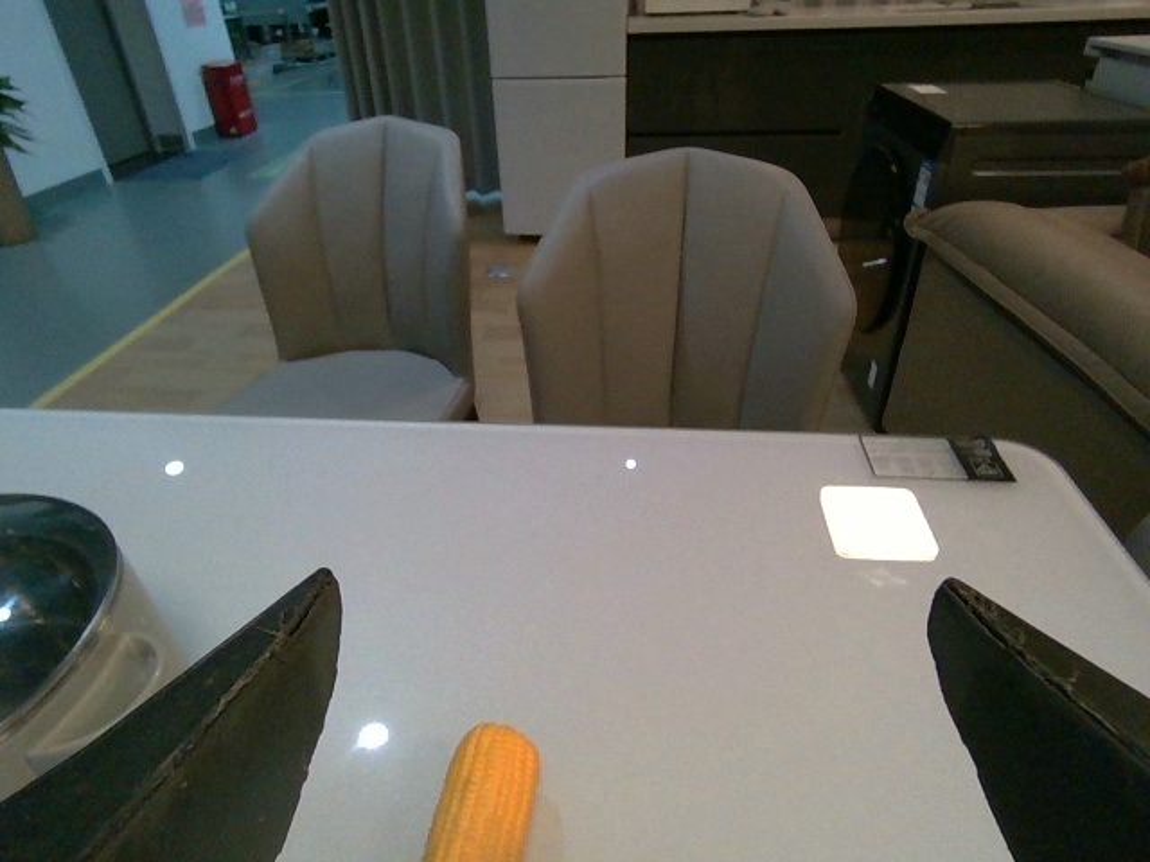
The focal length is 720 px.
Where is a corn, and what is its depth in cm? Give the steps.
Position in the image: (482, 796)
Edges: (442, 787), (532, 810)
Span in pixels = √((532 − 442)² + (810 − 787)²) = 93 px
Physical span ≈ 5.1 cm
Depth = focal length × physical span ÷ span in pixels = 720 × 5.1 ÷ 93 = 39.5 cm
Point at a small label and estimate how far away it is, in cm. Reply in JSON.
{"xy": [935, 457], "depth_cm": 75.6}
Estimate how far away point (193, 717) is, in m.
0.070
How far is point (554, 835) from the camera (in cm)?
41.2
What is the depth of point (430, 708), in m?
0.495
